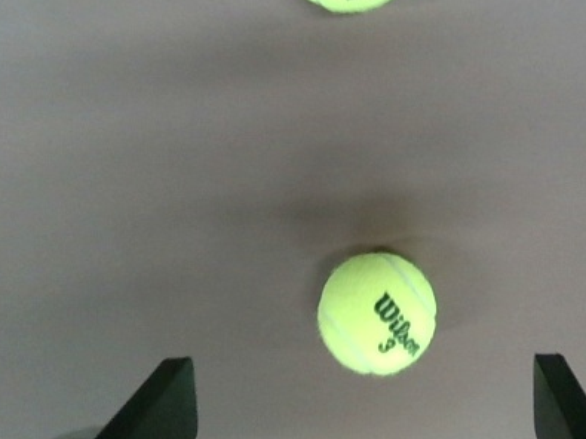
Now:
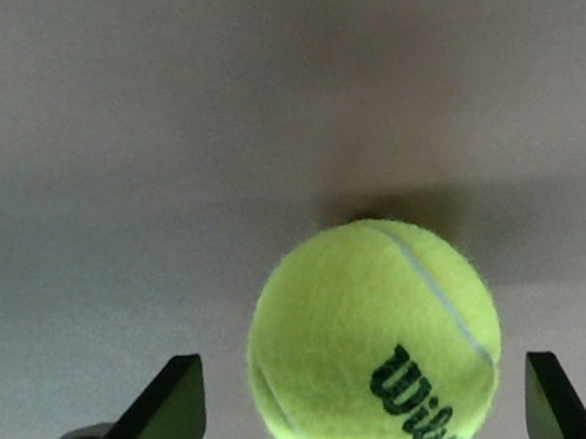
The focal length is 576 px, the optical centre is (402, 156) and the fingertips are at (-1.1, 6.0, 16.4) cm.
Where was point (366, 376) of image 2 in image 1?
[371, 303]
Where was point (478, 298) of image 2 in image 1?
[422, 284]
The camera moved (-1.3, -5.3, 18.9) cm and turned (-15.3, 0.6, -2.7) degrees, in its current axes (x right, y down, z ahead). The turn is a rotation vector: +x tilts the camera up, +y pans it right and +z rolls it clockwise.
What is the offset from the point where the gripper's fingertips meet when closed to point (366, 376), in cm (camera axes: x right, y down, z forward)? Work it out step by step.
In image 1: (371, 303)
Lens distortion: small
With the camera's turn undone = (371, 303) rotated by (15.3, -0.6, 2.7) degrees = (363, 145)
Disparity in y = 145 - 376 = -231 px
Pixels from centre = 145 - 156 = -11 px
Depth = (focal length * move down - pixels from centre * move ahead) / disparity = (576 * (-5.3) - (-11) * 18.9) / (-231) = (-3052.8 - (-207.9)) / (-231) = -2844.9 / (-231) = 12.3 cm
Right of the camera = (x - centre x) * depth / focal length = (366 - 402) * 12.3 / 576 = -0.8 cm
Down from the camera = (y - centre y) * depth / focal length = (376 - 156) * 12.3 / 576 = 4.7 cm
Offset = (right, down, depth) - fingertips = (-0.8, 4.7, 12.3) - (-1.1, 6.0, 16.4) = (0.3, -1.3, -4.1) cm
Would the fingertips close on that exact spot? maybe
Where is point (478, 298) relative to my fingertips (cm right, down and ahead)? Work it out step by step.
In image 1: (422, 284)
Lens distortion: small
With the camera's turn undone = (422, 284) rotated by (15.3, -0.6, 2.7) degrees = (413, 129)
Disparity in y = 129 - 298 = -169 px
Pixels from centre = 129 - 156 = -27 px
Depth = (focal length * move down - pixels from centre * move ahead) / disparity = (576 * (-5.3) - (-27) * 18.9) / (-169) = (-3052.8 - (-510.3)) / (-169) = -2542.5 / (-169) = 15.0 cm
Right of the camera = (x - centre x) * depth / focal length = (478 - 402) * 15.0 / 576 = 2.0 cm
Down from the camera = (y - centre y) * depth / focal length = (298 - 156) * 15.0 / 576 = 3.7 cm
Offset = (right, down, depth) - fingertips = (2.0, 3.7, 15.0) - (-1.1, 6.0, 16.4) = (3.1, -2.3, -1.4) cm
Would the fingertips close on that exact spot? no
